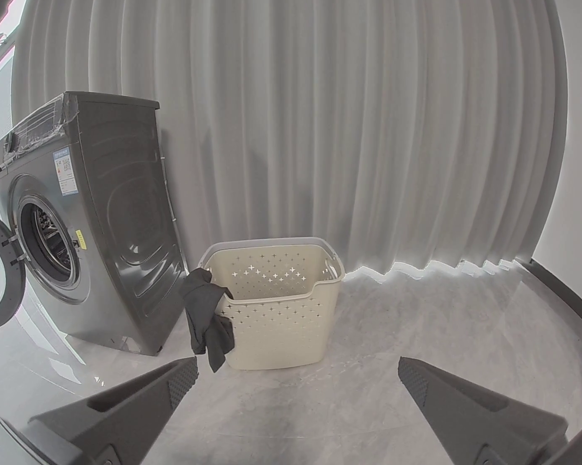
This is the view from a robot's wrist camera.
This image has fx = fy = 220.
Query: Hey, which is nearer the camera, the cream laundry basket at pixel [285, 332] or the black garment at pixel [207, 319]?
Result: black garment
Query: I'd like the distance from the camera to pixel [350, 340]. (in millimeters)
Result: 730
Query: What is the depth value of pixel [220, 281]? (in millimeters)
Result: 702
Query: Taking depth into account, what's the distance between pixel [204, 286] and the cream laundry basket at pixel [285, 332]? (in millimeters)
Result: 254
